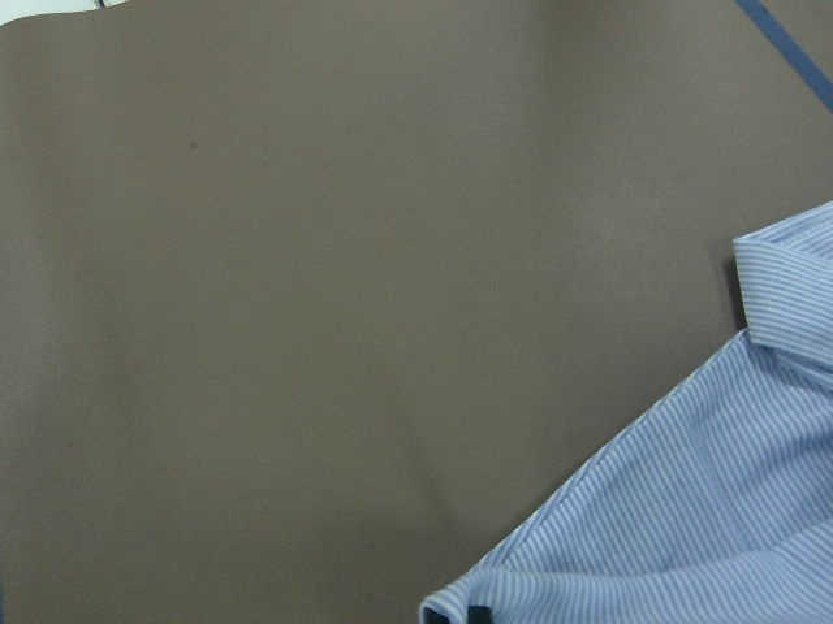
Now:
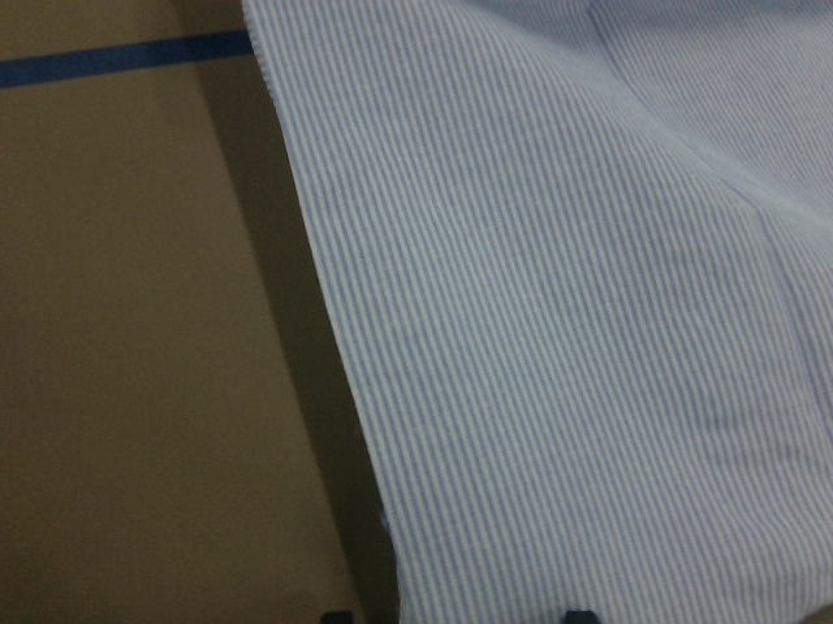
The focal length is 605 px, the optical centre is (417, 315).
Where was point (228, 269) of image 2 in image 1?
out of view
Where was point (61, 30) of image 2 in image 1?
out of view
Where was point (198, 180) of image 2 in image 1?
out of view
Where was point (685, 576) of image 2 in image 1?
out of view
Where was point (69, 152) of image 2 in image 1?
out of view
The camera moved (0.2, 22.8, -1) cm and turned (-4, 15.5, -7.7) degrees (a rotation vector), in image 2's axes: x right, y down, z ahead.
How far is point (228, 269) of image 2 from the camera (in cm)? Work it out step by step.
In image 1: out of view, so can't triangulate
Estimated depth ≈ 17.6 cm
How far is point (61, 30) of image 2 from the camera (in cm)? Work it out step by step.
In image 1: out of view, so can't triangulate
Estimated depth ≈ 18.9 cm
